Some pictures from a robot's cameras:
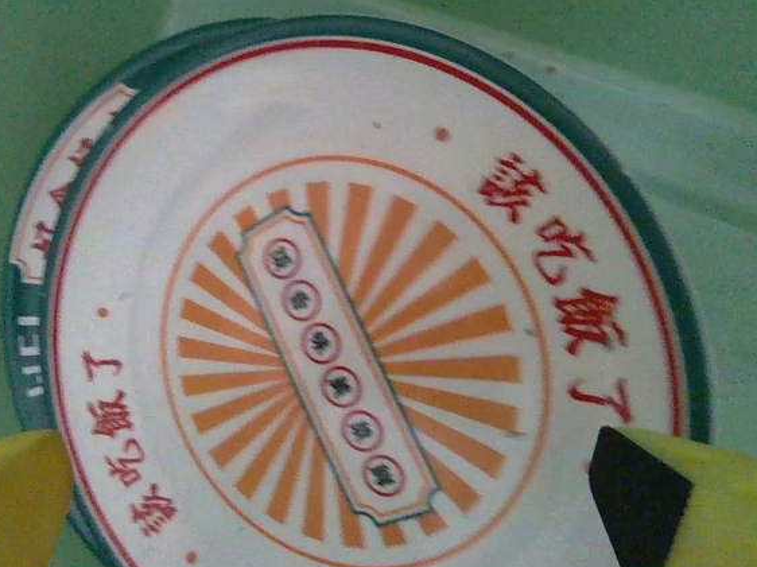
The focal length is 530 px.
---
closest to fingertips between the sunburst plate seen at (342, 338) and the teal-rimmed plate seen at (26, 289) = The sunburst plate.
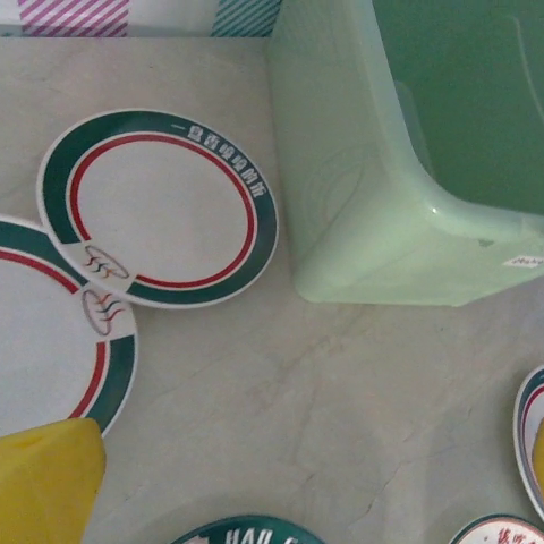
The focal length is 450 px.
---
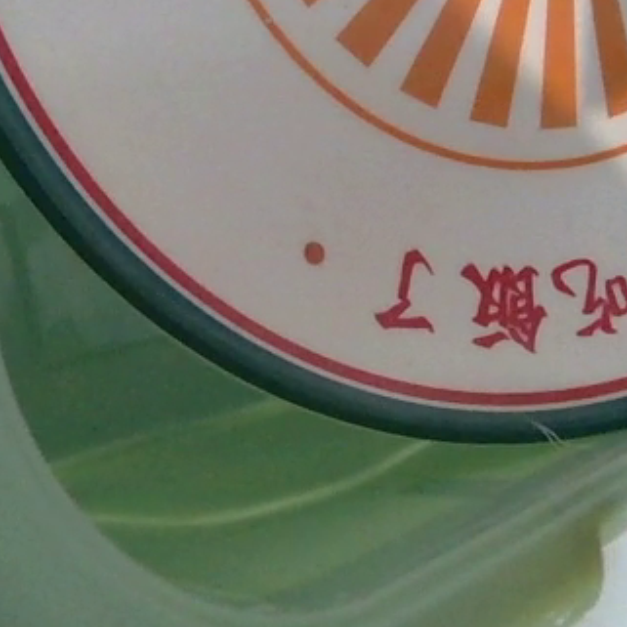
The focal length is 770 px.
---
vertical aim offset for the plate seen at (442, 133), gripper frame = Up: 3 cm.
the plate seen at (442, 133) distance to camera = 11 cm.
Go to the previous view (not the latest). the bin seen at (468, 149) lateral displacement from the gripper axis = Right: 16 cm.
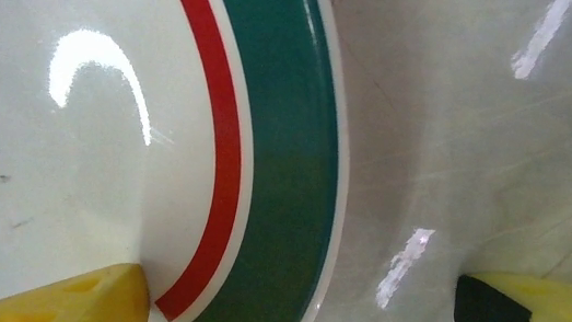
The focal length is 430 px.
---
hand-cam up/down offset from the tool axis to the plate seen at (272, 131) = Up: 4 cm.
